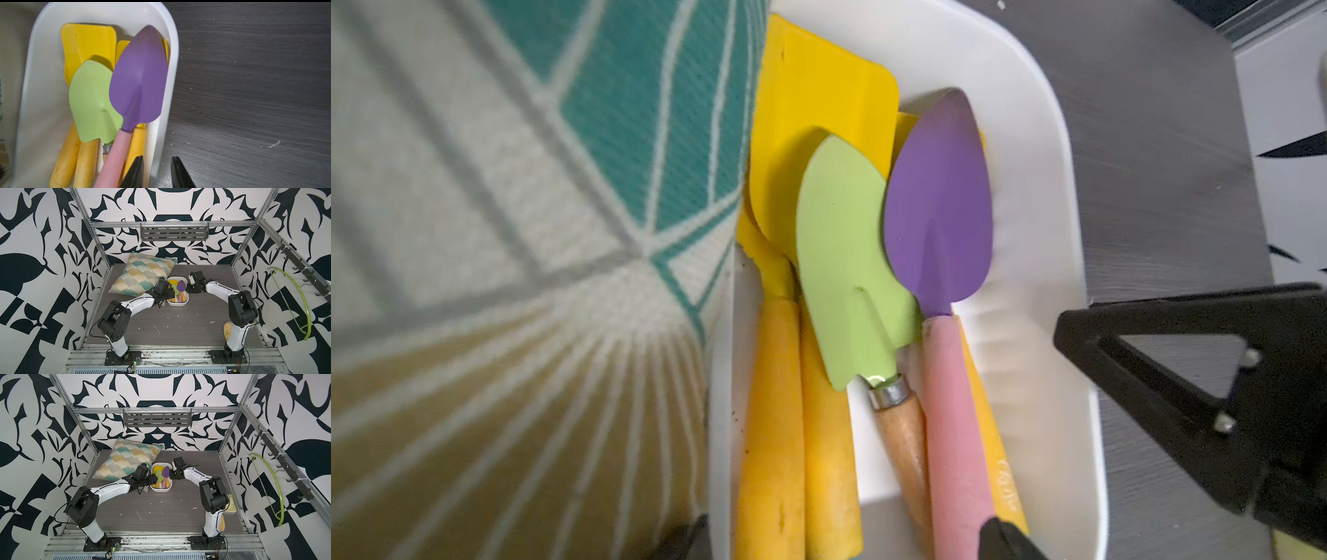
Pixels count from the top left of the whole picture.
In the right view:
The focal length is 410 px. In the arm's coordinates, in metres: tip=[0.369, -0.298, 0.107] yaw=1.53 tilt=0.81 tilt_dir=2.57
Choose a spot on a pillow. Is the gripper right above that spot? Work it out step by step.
Pillow: at (428, 279)
Where the gripper would land: (746, 496)
Error right in the picture ≈ -0.070 m
Error up in the picture ≈ 0.045 m
Picture right, in the arm's axes = (cos(yaw), sin(yaw)) = (cos(1.53), sin(1.53)) = (0.041, 0.999)
Picture up, in the arm's axes = (-sin(yaw), cos(yaw)) = (-0.999, 0.041)
Move = error right · picture right + error up · picture up = -0.070 · (0.041, 0.999) + 0.045 · (-0.999, 0.041) = (-0.048, -0.068) m
New position = tip + move = (0.369, -0.298) + (-0.048, -0.068) = (0.321, -0.366) m
Length of the move = √((-0.048)² + (-0.068)²) = 0.083 m
Lined up (within 0.02 m)? 0.083 ≥ 0.02, so no
